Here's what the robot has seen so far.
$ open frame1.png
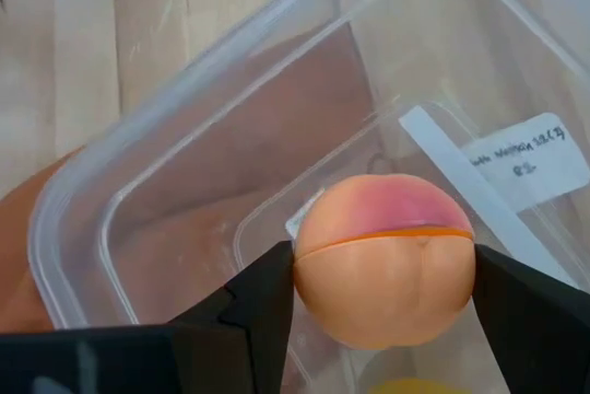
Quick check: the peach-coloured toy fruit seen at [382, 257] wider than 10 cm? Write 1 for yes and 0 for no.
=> 0
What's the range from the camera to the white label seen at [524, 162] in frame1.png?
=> about 15.3 cm
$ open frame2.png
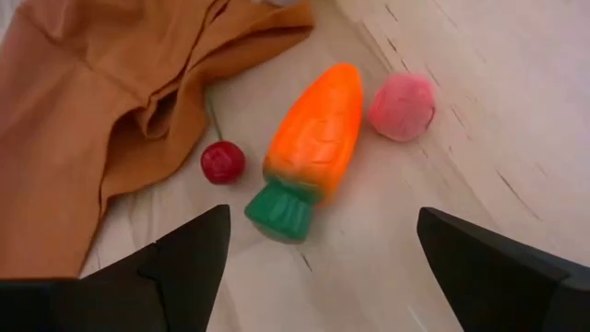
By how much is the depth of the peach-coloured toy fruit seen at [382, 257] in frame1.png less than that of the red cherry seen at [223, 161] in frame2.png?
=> 8.0 cm
